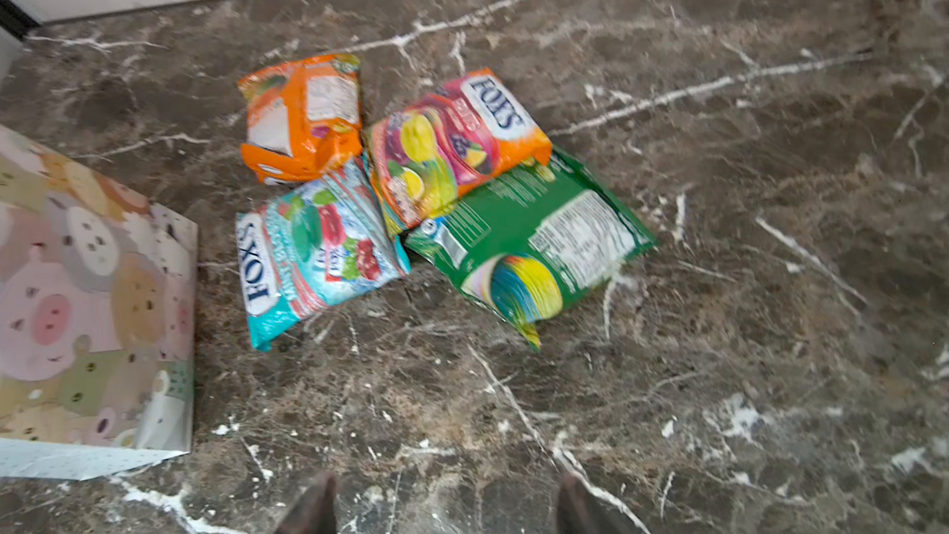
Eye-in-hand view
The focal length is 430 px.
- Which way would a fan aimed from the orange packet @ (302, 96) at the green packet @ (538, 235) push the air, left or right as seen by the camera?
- Right.
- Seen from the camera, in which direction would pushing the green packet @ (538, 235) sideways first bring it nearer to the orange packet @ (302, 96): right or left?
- Left.
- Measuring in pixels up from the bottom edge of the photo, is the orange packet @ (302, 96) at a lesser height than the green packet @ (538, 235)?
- No.
